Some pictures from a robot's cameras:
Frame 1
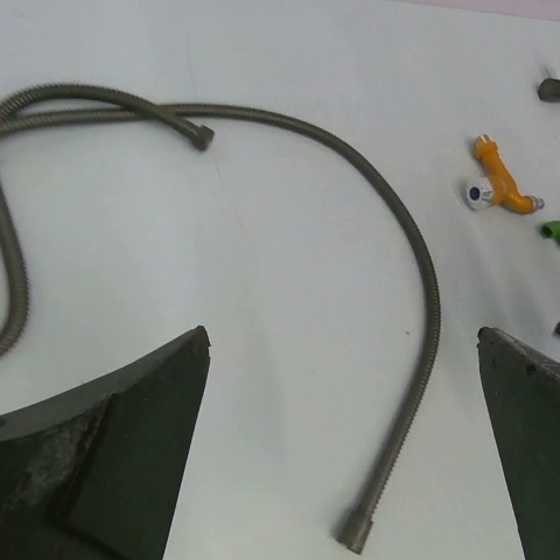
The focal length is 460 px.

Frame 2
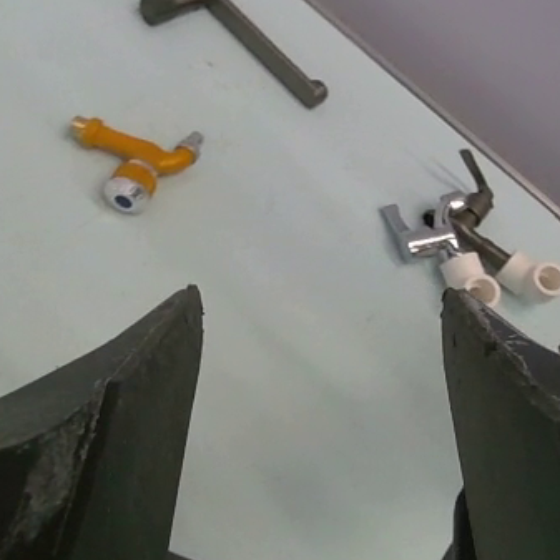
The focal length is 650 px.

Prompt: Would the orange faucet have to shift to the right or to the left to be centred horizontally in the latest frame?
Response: right

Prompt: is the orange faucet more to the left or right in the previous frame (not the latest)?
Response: right

